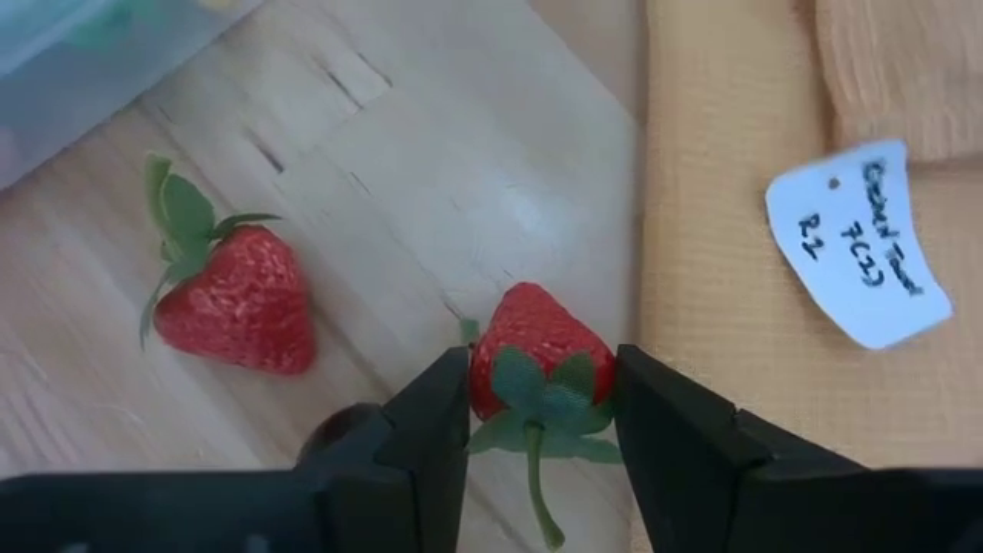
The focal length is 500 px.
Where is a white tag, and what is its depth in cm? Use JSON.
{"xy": [868, 238], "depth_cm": 12.7}
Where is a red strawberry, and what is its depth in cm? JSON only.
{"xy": [530, 346], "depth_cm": 10.2}
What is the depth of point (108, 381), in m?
0.123
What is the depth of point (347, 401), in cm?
12.5
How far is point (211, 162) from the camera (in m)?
0.131
